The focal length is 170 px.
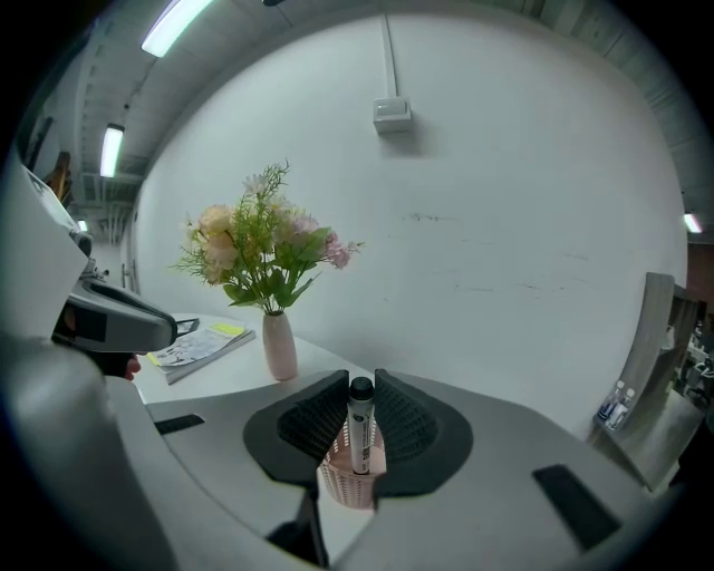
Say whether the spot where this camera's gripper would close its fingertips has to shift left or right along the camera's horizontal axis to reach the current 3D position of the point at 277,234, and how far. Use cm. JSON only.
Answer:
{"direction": "left", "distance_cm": 10.1}

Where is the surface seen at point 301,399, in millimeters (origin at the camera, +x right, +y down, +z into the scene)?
(-26, 50, 64)

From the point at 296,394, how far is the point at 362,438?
80mm

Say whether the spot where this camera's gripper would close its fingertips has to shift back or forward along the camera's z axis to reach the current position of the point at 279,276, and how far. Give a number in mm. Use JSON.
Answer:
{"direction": "forward", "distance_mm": 126}

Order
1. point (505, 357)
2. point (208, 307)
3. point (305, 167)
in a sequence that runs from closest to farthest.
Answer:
point (505, 357), point (305, 167), point (208, 307)

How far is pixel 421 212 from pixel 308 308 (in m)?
0.373

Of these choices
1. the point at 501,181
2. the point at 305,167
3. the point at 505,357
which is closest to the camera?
the point at 501,181

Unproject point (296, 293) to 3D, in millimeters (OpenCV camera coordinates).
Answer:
(-99, 12, 253)

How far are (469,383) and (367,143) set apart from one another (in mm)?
666

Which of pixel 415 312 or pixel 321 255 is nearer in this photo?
pixel 321 255

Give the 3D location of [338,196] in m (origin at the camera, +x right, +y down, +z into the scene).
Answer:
(-0.052, -0.221, 0.386)

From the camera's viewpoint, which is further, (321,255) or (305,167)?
(305,167)

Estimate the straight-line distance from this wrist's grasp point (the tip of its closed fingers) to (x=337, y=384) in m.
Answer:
0.017

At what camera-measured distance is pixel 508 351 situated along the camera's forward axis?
12.85 inches

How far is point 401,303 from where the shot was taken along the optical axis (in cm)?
38.3

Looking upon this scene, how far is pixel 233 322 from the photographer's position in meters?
0.513

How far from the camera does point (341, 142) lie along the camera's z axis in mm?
361

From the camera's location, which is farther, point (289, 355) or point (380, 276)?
point (380, 276)

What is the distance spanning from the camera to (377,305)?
1.308 feet

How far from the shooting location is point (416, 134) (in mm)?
312

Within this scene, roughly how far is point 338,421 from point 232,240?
0.225 m

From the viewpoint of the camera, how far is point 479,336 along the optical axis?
343 mm

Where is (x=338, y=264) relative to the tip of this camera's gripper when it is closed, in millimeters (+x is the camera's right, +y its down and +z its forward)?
(-26, -87, 156)

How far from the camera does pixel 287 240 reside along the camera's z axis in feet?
0.718

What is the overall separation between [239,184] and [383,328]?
0.684 metres

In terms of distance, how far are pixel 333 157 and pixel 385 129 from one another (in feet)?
0.490

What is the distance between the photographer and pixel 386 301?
39.2 cm
